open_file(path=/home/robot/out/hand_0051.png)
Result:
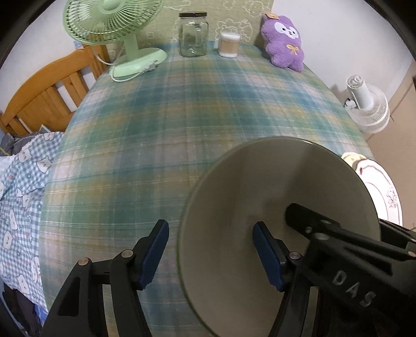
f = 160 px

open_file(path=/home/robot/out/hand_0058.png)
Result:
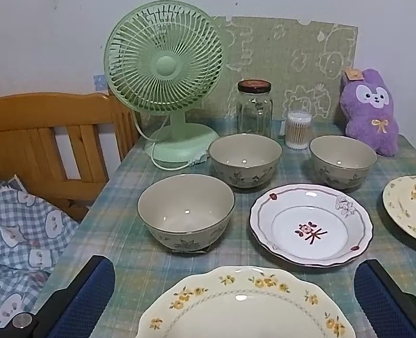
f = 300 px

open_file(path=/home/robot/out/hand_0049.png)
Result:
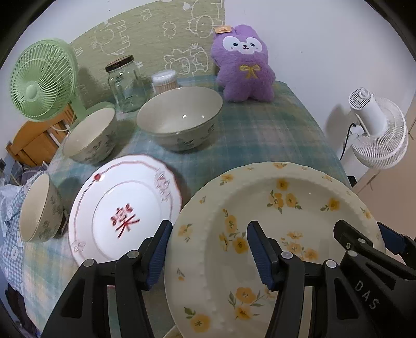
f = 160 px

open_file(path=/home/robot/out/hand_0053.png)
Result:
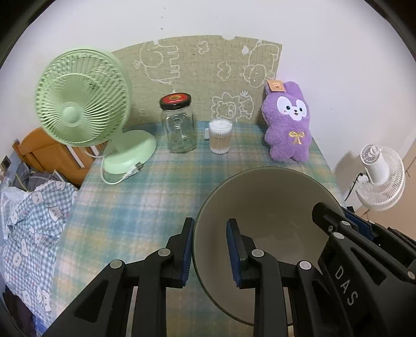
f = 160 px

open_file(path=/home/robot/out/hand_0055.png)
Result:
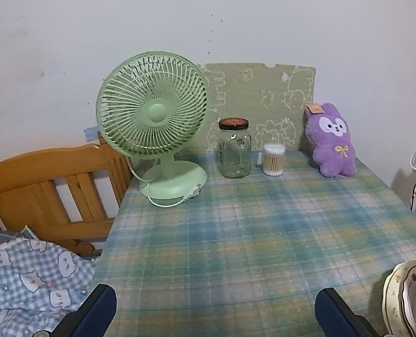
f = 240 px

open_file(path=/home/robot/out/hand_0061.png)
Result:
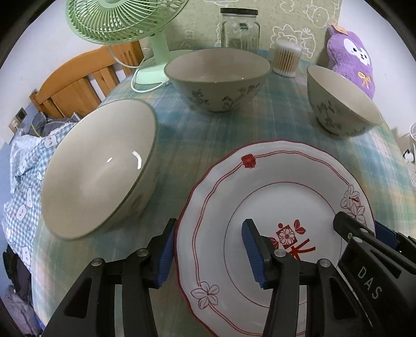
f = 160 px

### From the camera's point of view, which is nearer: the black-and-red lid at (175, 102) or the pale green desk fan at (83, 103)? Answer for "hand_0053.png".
The pale green desk fan.

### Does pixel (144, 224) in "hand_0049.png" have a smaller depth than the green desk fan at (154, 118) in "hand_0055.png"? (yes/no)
Yes.

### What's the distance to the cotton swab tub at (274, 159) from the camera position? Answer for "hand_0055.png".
0.578 m.

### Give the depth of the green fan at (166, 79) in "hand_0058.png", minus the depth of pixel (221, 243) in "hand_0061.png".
0.367 m.

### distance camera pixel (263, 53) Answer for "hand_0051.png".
0.390 m.

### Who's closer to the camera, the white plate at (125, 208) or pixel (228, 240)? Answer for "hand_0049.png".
Pixel (228, 240).

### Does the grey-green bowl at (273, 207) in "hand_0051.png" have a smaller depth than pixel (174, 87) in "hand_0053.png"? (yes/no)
Yes.

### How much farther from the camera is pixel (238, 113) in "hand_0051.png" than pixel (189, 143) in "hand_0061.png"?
0.060 m.

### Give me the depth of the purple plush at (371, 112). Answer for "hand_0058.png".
0.579 m.

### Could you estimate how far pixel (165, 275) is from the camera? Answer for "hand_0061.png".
0.074 m.

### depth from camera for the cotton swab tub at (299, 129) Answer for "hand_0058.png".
0.609 m.

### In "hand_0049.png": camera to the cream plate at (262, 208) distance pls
0.147 m.

